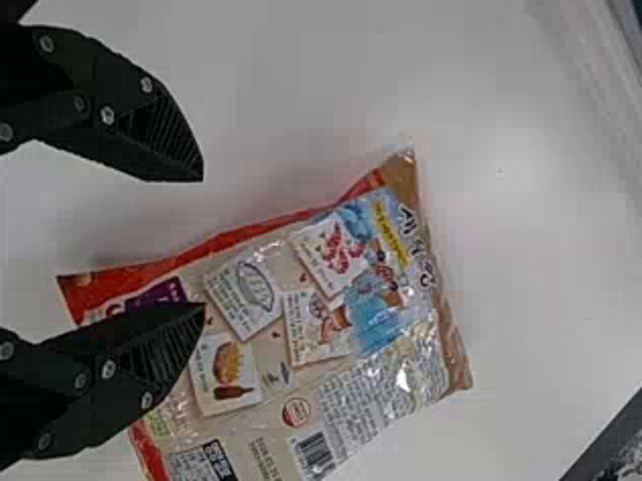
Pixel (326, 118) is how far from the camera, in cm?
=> 26.6 cm.
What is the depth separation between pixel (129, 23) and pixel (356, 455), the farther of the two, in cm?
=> 13.7 cm.
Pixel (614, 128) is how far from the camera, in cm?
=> 32.7 cm.
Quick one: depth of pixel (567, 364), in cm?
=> 40.6 cm.
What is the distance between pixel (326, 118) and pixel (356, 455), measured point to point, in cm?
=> 26.8 cm.
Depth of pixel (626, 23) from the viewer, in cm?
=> 31.6 cm.
